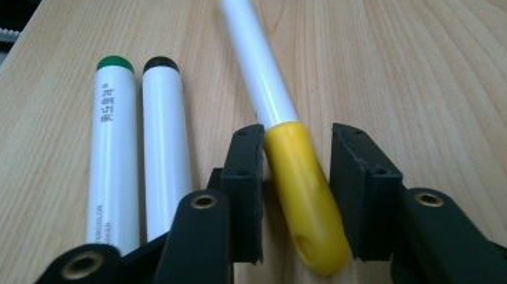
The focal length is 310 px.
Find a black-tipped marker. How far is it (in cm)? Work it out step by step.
Position in the image: (163, 143)
Opposite edges: (145, 149), (187, 148)
Size in the image = √((187 - 145)² + (149 - 148)²) = 42 px
Physical size ≈ 1.4 cm
Depth = focal length × physical size / size in the image = 310 × 1.4 / 42 = 10.3 cm
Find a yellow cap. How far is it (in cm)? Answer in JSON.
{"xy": [300, 180], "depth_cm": 8.5}
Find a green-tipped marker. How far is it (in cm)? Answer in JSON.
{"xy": [114, 143], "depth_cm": 10.3}
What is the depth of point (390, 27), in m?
0.15
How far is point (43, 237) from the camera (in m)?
0.10
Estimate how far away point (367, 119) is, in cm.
12.4
